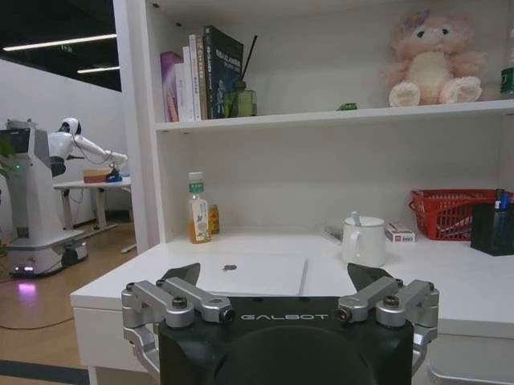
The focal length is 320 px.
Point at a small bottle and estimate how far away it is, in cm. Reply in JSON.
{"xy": [239, 100], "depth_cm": 92.7}
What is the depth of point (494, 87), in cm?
83.8
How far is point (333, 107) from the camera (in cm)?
98.3
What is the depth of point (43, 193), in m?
2.737
